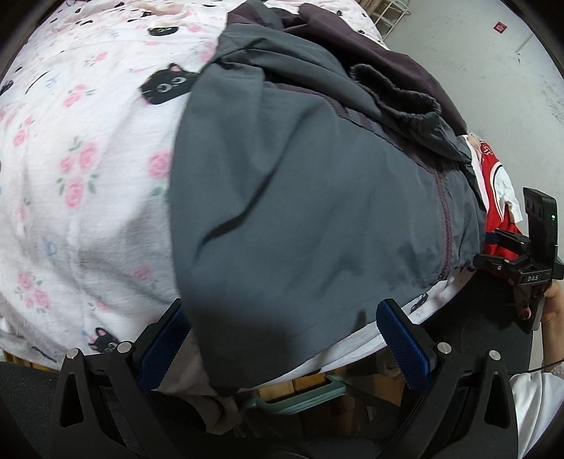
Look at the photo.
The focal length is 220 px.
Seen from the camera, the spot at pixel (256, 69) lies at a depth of 3.0 in.
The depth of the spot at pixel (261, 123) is 2.9 in.
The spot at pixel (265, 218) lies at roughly 3.1 in from the camera.
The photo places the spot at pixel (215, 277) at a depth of 2.8 in.
